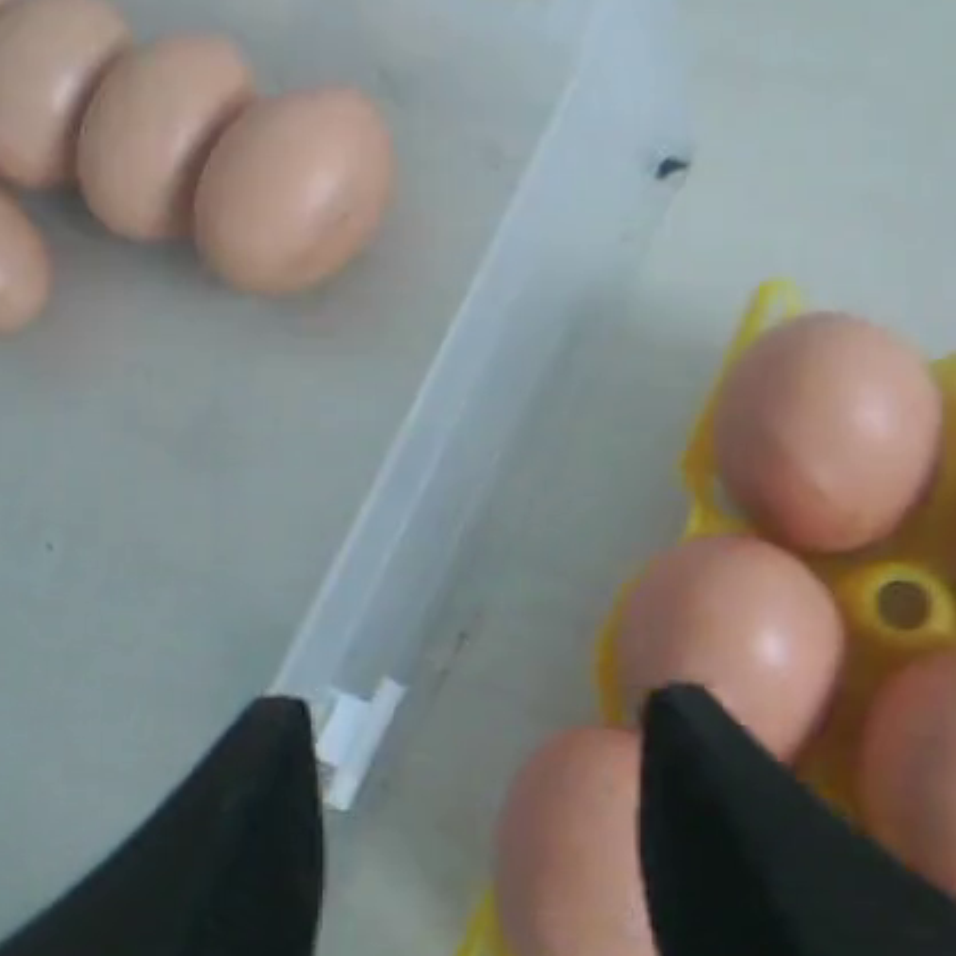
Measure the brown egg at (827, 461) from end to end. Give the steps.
Actual size ≈ 4.4 cm
Edge pixels: (827, 314), (827, 550)
Size in the image = 550 - 314 = 236 px
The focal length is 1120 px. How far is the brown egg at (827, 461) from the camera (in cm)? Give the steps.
Distance from the camera = focal length · actual size / size in the image = 1120 · 4.4 / 236 = 20.9 cm
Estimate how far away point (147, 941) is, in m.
0.074
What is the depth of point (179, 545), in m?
0.302
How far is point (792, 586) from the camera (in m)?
0.197
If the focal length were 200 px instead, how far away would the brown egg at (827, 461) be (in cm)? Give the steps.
Distance from the camera = focal length · actual size / size in the image = 200 · 4.4 / 236 = 3.7 cm
